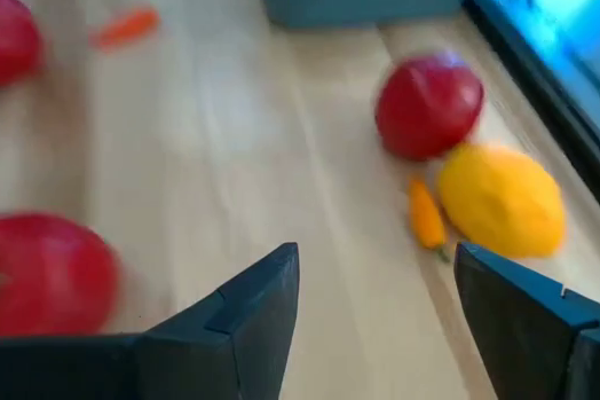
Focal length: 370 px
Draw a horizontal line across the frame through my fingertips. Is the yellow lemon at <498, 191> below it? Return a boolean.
False
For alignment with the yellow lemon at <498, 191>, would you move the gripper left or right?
Right
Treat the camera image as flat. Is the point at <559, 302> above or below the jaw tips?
Below
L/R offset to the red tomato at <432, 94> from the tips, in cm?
4 centimeters to the right
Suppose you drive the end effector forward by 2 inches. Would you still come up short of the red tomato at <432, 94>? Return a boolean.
True
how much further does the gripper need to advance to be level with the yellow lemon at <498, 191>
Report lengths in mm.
Approx. 87 millimeters
